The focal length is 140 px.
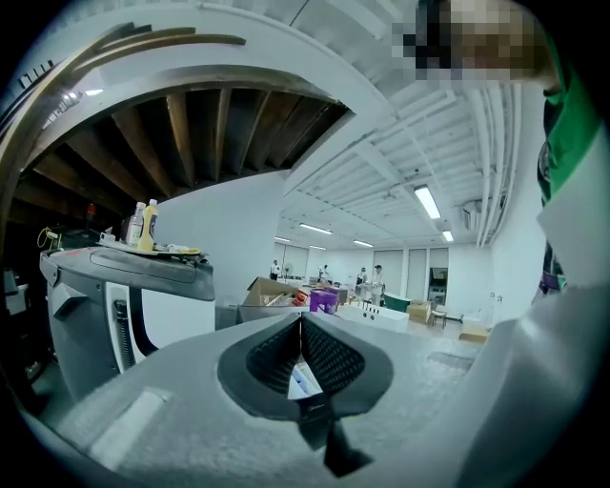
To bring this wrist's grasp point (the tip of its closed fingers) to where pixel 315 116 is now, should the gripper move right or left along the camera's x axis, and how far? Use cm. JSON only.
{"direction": "right", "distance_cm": 10.3}

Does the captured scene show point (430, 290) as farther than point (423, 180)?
Yes

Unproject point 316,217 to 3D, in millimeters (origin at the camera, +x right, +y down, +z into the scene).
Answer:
(408, -673, 4026)

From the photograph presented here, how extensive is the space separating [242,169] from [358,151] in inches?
54.80

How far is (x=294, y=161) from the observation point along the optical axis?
6.294 feet

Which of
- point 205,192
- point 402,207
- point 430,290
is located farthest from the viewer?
point 430,290

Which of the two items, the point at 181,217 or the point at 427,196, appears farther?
the point at 427,196

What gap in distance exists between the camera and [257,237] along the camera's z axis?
1795 millimetres

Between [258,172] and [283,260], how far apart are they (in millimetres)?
4045

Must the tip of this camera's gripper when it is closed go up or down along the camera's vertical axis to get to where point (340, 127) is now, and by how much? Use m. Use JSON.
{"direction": "up", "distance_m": 1.110}

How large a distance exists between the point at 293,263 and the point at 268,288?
4.152 m

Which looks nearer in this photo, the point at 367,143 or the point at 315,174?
the point at 367,143

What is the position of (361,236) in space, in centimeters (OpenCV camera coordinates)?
(219.1, -17.2, 510.3)

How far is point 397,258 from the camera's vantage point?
505.0cm

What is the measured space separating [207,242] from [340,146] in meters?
1.781

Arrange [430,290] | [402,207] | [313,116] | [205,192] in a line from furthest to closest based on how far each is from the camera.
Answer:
[430,290] > [402,207] > [205,192] > [313,116]

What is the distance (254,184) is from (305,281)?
475.2cm

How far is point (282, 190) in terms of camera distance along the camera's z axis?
2005mm

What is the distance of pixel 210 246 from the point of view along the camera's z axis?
1.463 meters

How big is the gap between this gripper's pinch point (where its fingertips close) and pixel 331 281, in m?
5.907

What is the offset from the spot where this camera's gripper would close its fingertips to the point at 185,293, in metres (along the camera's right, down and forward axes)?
(-0.385, 0.114, 0.266)

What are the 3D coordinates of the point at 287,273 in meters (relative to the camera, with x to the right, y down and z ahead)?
(-0.578, 1.211, 5.415)

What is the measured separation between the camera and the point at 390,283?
5.019m

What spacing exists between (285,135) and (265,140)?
0.234 meters

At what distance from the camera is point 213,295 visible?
1.688 feet

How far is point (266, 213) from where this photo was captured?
186.6 cm

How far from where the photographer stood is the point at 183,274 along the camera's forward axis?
41.5 cm
